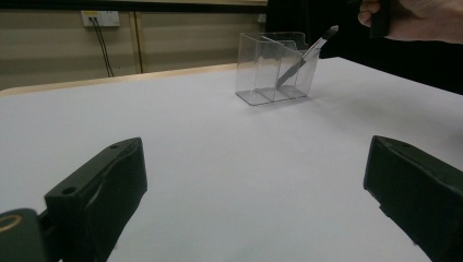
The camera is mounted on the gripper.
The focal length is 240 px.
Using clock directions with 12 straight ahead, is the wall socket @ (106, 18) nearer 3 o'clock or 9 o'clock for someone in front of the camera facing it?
3 o'clock.
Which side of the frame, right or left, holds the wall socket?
Left.
